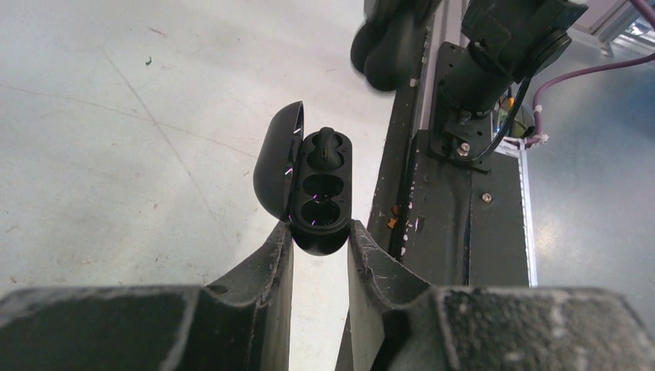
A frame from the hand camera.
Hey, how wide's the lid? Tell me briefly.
My estimate is 1.4 centimeters.
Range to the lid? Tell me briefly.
Maybe 12.7 centimeters.
